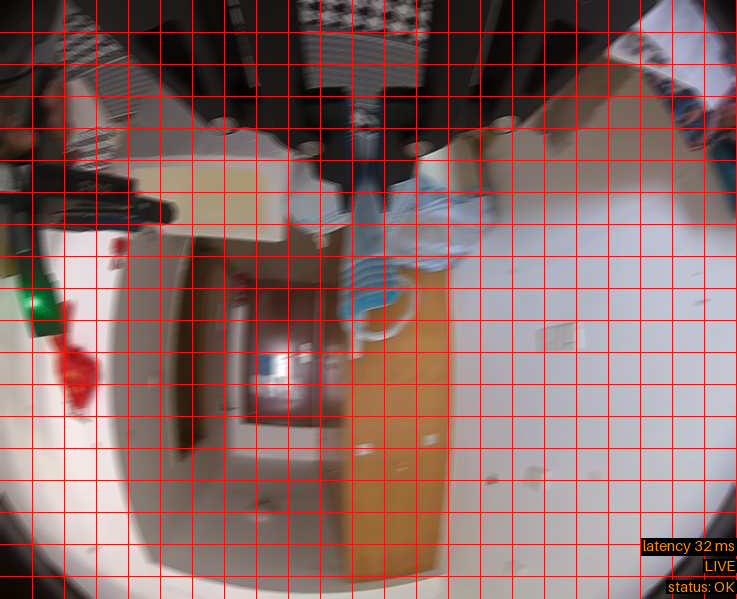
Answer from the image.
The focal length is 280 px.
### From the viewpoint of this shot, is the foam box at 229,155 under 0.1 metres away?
Nope.

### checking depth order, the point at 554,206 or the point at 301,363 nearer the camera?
The point at 554,206.

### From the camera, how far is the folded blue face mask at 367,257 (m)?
0.09 metres.

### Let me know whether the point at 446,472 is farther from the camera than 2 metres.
Nope.

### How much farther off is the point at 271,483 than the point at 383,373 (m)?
1.05 metres.

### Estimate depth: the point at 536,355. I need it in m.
0.86 metres.

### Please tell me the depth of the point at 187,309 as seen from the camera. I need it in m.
2.25 metres.

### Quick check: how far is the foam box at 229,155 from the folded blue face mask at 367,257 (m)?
0.17 metres.

